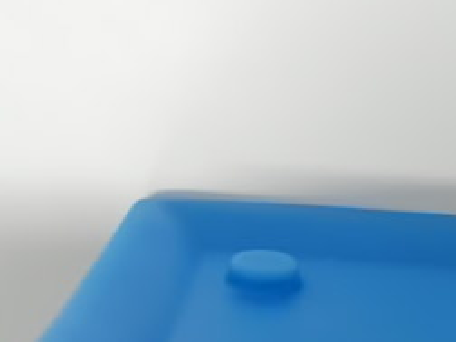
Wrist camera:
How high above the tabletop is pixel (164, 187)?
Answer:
about 0 mm
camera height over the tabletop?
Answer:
about 105 mm
